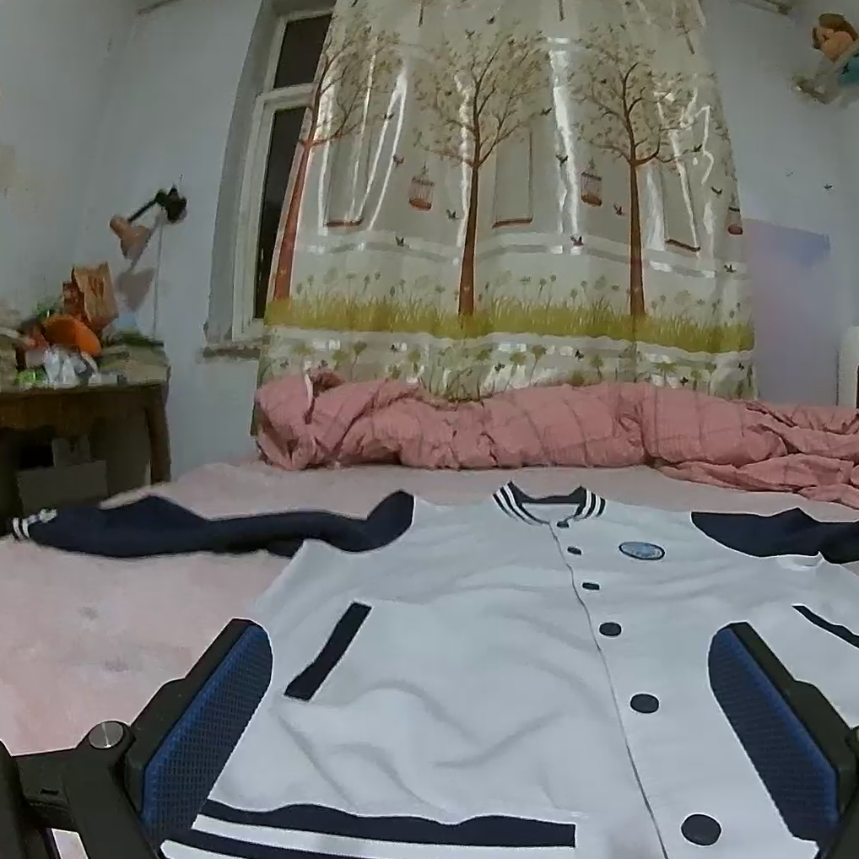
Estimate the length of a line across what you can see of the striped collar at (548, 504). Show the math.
Physical size ≈ 17.5 cm
Endpoints: (494, 501), (604, 508)
Size in pixels = √((604 - 494)² + (508 - 501)²) = 110 px
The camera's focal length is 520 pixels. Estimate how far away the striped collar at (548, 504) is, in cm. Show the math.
Depth = focal length · physical size / size in pixels = 520 · 17.5 / 110 = 82.7 cm
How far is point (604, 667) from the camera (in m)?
0.335
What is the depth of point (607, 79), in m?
1.312
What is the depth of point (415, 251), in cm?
144.6
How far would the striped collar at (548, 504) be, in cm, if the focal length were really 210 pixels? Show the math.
Depth = focal length · physical size / size in pixels = 210 · 17.5 / 110 = 33.4 cm
